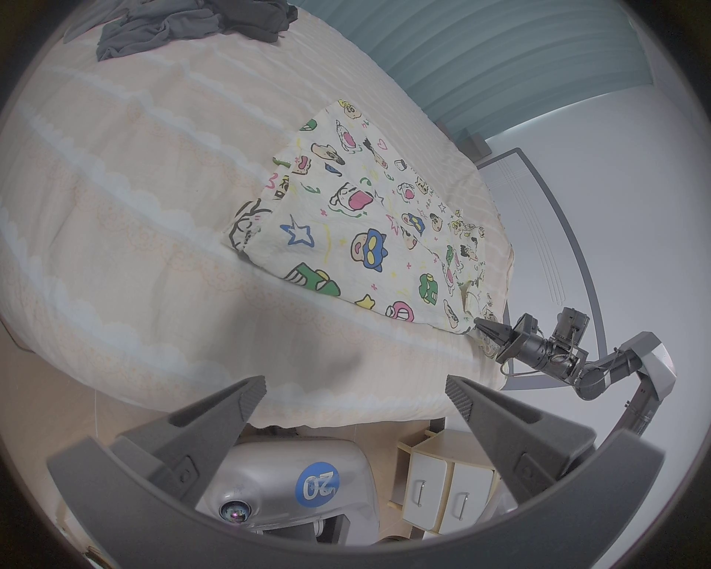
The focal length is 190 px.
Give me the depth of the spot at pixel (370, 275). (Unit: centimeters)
19.1

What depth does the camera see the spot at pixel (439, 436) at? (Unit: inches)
30.5

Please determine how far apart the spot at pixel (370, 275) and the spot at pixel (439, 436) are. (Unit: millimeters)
1059

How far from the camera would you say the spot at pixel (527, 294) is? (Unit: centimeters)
73.4

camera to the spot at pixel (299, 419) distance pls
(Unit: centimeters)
13.6

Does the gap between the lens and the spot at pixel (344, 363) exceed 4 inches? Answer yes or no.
yes

